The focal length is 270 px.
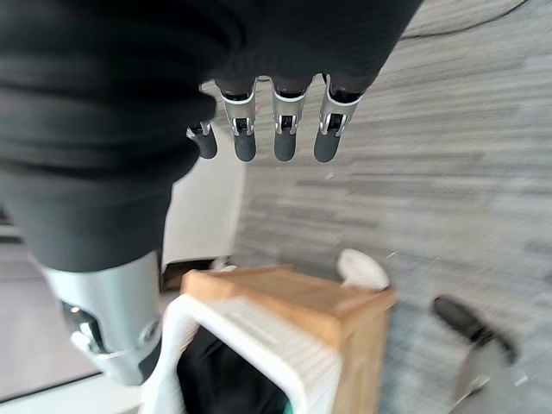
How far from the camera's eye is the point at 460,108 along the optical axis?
0.678 meters

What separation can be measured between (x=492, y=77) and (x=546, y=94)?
0.381 feet

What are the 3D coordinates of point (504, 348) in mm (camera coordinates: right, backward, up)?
(519, -585, -278)

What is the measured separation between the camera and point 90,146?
0.154ft

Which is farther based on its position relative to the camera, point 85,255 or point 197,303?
point 197,303

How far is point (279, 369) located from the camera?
0.324m

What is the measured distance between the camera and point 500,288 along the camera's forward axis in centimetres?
60.2

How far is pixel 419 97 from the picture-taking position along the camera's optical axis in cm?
74.0

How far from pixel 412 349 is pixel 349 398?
0.979 ft

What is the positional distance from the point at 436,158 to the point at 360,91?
0.716 metres

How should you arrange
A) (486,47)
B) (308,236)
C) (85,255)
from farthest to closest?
(308,236), (486,47), (85,255)

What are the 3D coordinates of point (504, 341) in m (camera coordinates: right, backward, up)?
(0.522, -0.589, -0.266)

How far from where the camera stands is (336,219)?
86.4cm

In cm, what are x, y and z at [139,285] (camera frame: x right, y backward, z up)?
(-3.0, -6.7, -1.6)

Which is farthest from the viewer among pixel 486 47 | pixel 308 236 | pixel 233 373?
pixel 308 236

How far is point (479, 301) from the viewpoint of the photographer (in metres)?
0.625

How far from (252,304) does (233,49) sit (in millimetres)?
472

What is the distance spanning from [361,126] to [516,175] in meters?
0.396

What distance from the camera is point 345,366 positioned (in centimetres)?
47.1

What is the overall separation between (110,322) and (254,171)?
3.546 feet

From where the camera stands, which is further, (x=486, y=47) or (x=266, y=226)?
(x=266, y=226)

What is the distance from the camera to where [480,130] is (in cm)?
64.8

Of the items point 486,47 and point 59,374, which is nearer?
point 59,374
